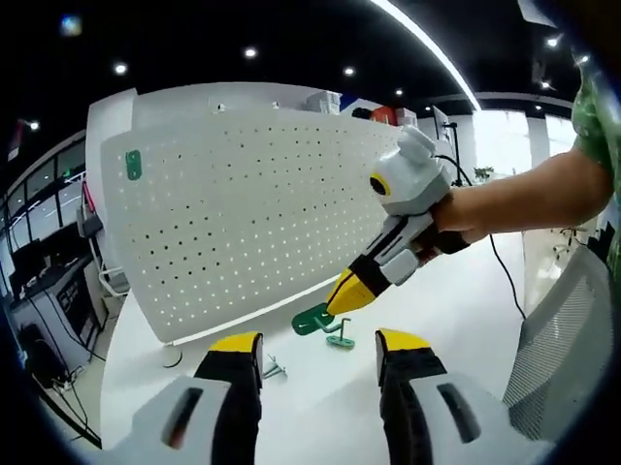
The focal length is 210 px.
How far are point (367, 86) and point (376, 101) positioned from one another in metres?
0.65

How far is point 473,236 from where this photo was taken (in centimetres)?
18.1

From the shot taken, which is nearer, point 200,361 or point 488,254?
point 200,361

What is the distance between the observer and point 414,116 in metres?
4.14

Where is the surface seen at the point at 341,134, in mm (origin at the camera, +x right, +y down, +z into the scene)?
(55, -224, 403)

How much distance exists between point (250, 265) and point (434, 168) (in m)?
0.31

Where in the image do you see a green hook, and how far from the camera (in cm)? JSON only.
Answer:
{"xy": [312, 318], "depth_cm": 19.0}

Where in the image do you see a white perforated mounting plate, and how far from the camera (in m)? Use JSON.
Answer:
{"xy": [243, 213], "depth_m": 0.321}

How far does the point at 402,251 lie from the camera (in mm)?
164

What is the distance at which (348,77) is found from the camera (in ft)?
9.17

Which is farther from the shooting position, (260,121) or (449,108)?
(449,108)

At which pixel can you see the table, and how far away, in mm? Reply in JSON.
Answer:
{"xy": [466, 320], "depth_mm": 264}

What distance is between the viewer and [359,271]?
0.19 m

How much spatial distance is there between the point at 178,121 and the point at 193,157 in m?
0.07

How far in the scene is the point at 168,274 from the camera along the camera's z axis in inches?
10.29

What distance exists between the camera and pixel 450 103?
3.50m

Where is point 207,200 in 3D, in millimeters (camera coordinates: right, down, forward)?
(-167, -57, 282)

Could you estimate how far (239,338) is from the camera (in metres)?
0.09

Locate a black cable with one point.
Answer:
(507,274)

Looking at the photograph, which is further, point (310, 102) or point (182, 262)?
point (310, 102)

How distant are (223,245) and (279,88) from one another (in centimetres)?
326.4
